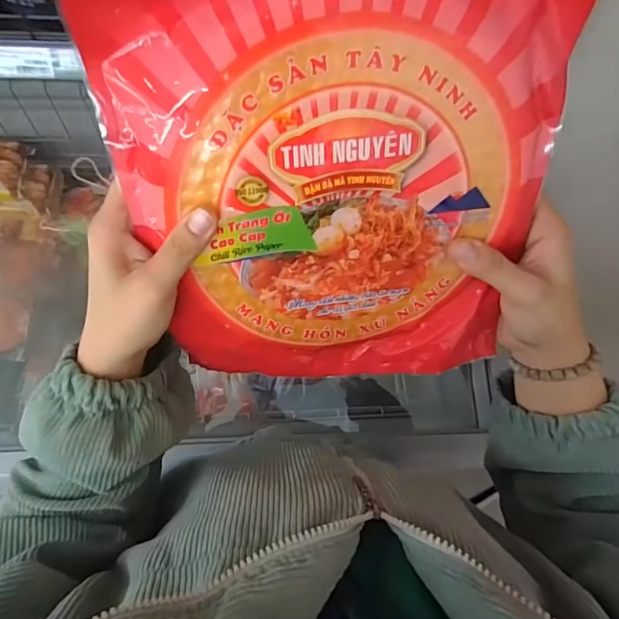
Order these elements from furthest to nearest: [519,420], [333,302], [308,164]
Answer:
[519,420] > [333,302] > [308,164]

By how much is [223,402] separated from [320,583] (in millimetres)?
698

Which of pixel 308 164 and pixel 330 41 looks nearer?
pixel 330 41

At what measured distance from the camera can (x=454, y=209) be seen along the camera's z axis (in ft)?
0.884

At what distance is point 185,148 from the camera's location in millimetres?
222

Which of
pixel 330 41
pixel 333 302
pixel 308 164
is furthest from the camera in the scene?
pixel 333 302

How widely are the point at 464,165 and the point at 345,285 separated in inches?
3.87

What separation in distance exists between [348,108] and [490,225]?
120 millimetres

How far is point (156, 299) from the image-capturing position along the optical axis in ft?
0.798

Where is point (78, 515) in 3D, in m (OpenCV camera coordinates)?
(-0.162, 0.142, 0.306)

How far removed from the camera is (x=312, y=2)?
0.640ft

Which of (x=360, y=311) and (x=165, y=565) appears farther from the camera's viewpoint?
(x=360, y=311)

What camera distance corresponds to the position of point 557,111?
0.822 ft

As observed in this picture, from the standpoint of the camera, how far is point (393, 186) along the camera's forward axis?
0.828 ft

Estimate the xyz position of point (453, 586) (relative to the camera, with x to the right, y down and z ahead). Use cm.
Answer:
(6.6, 12.9, 22.3)

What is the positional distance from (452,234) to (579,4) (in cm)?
12.7

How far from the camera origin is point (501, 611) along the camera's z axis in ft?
0.691

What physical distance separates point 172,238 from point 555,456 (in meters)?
0.305

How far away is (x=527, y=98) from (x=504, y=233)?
81mm

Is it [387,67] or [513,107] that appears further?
[513,107]

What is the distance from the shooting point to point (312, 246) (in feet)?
0.872

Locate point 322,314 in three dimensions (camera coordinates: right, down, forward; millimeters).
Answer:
(7, 2, 299)

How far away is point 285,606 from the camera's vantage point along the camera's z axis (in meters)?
0.205
